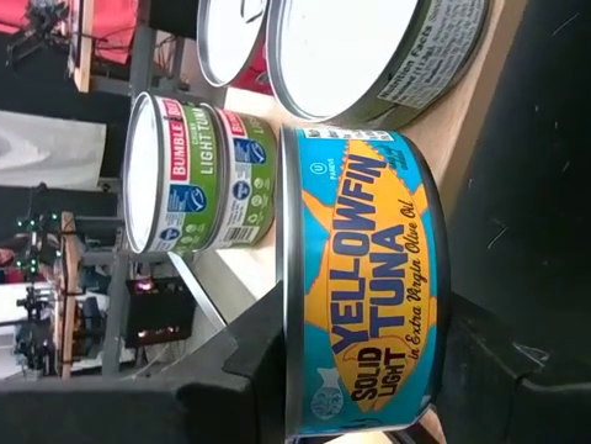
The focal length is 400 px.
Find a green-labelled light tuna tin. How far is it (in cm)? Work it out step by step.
Position in the image: (202, 173)
Edge pixels: (174, 100), (174, 250)
Apparent size = 250 - 100 = 150 px
Actual size ~ 7.7 cm
Distance from the camera = focal length * actual size / apparent size = 400 * 7.7 / 150 = 20.5 cm
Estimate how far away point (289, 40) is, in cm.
16.0
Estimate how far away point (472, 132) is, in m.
0.138
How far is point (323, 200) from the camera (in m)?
0.080
